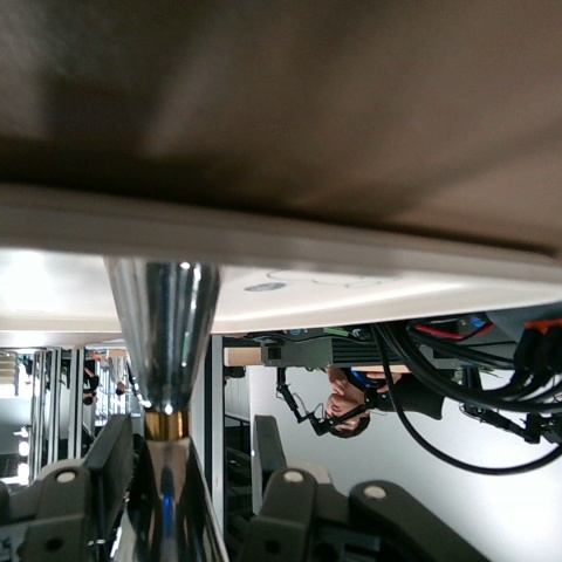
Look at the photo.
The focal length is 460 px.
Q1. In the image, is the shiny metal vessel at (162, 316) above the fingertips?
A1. Yes.

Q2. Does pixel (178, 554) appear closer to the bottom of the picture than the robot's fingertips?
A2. Yes.

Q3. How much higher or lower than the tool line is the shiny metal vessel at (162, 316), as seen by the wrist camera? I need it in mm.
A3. Shift 57 millimetres up to line up.

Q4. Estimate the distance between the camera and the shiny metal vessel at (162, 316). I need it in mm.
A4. It's 126 millimetres away.

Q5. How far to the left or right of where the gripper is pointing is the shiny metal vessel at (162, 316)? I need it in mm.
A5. Best guess: 5 millimetres left.

